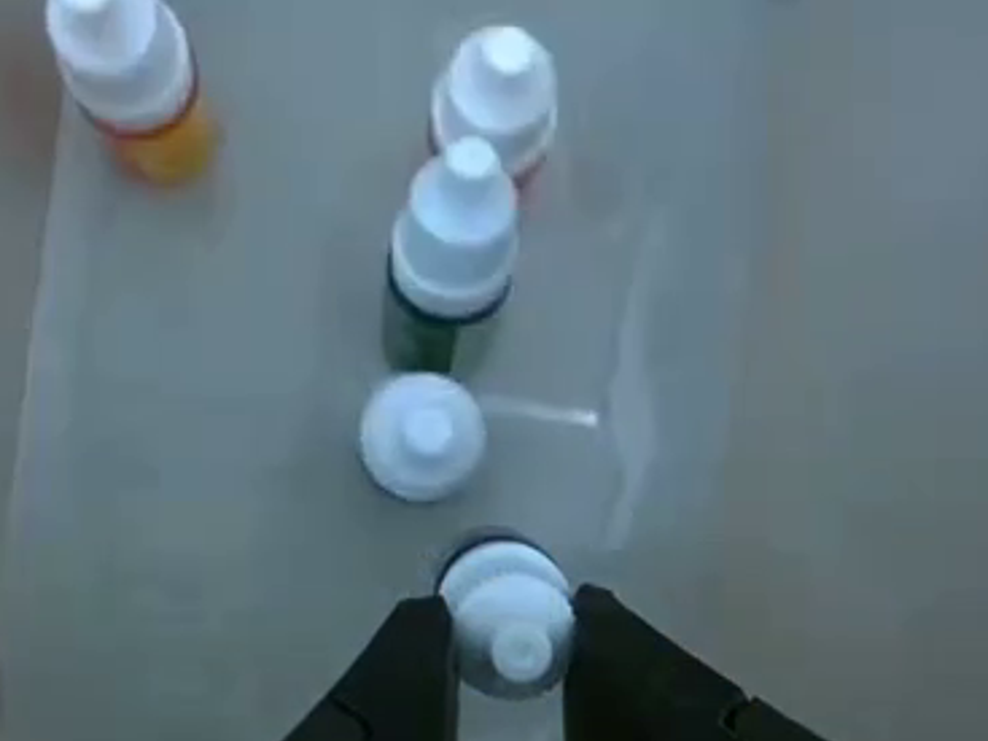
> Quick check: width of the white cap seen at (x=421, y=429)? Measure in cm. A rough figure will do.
About 2 centimeters
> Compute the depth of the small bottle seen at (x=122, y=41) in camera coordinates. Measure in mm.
About 115 millimeters
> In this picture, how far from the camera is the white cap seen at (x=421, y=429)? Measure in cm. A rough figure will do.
About 12 centimeters
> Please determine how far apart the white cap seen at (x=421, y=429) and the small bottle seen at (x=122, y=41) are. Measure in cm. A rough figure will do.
About 7 centimeters
